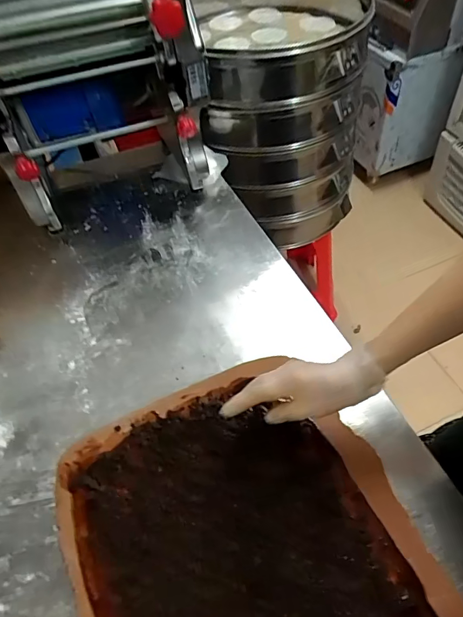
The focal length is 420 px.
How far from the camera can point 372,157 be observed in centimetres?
192.2

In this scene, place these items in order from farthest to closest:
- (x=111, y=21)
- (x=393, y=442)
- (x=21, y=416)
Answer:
(x=111, y=21) > (x=21, y=416) > (x=393, y=442)

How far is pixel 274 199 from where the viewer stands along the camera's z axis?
3.685 feet

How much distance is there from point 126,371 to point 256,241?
33.7 cm

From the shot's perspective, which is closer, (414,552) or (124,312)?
(414,552)

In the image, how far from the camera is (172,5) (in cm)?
64.3

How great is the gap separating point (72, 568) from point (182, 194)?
0.695 meters

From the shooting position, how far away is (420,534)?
0.440 m

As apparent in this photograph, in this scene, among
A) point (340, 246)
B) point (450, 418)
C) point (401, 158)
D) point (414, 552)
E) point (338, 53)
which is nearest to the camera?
point (414, 552)

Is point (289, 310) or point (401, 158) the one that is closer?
point (289, 310)

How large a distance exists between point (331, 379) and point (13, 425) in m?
0.442

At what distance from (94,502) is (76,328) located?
29.1cm

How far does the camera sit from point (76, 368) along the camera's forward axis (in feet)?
2.141

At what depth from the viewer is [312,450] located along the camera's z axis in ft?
1.696

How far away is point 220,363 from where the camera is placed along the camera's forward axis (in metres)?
0.633

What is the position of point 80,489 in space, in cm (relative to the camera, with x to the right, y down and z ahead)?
(-18.2, 23.0, 51.2)

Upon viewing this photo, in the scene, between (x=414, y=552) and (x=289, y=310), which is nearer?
(x=414, y=552)

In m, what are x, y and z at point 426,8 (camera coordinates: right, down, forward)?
(0.712, -1.037, 1.616)

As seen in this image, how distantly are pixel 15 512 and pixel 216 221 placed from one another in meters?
0.585

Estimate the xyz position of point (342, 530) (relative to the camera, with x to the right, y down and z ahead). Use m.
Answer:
(0.131, 0.263, 0.447)

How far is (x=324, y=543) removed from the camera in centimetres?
44.1

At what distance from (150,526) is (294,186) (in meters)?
0.872

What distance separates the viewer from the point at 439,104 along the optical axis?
1.852m
